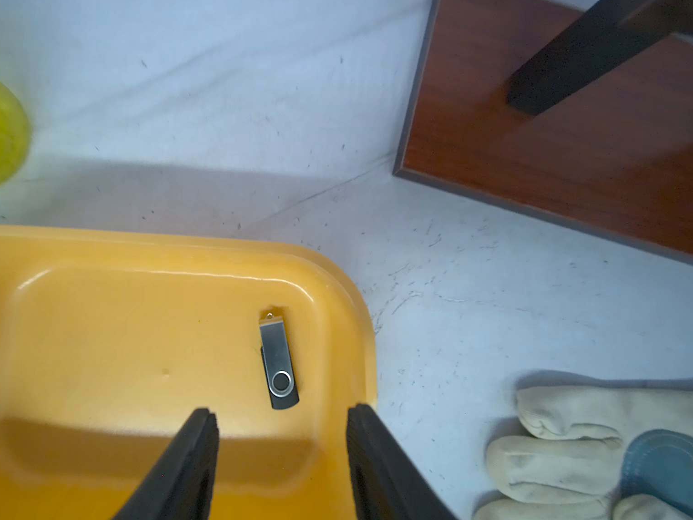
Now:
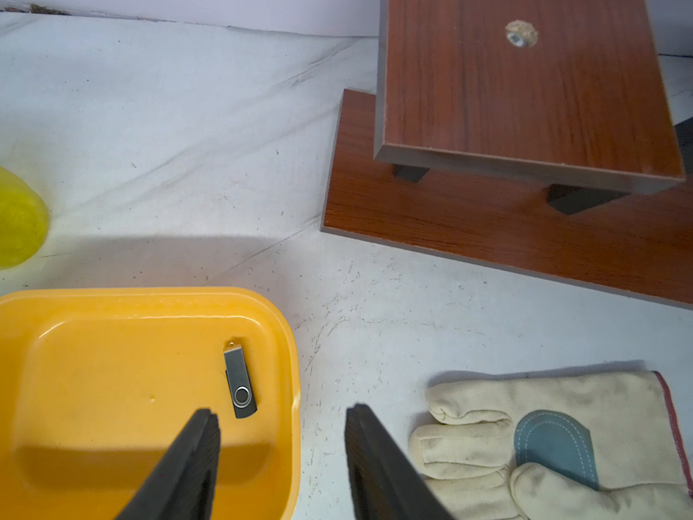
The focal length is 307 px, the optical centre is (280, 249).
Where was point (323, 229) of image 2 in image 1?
[398, 172]
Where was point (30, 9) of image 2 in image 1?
out of view
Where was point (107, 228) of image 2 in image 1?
[108, 148]
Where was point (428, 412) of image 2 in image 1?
[516, 420]
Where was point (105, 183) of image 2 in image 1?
[105, 86]
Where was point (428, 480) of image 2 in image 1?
[507, 502]
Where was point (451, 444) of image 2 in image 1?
[544, 463]
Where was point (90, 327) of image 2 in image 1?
[87, 278]
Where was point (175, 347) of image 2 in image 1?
[196, 313]
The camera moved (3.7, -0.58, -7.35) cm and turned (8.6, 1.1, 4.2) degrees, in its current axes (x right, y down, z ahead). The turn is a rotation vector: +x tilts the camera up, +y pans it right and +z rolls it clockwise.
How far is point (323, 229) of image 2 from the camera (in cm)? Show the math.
In image 1: (398, 172)
Lens distortion: small
With the camera's turn undone = (398, 172) rotated by (-8.6, -1.1, -4.2) degrees = (384, 212)
Parallax in x = 384 - 323 = 61 px
Pixels from centre = 384 - 280 = 104 px
Depth = (focal length * move right - pixels from centre * move ahead) / parallax = (307 * 3.7 - 104 * (-7.35)) / 61 = (1135.9 - (-764.4)) / 61 = 1900.3 / 61 = 31.2 cm
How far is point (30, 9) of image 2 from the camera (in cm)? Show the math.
In image 1: out of view, so can't triangulate
Depth: about 36.3 cm
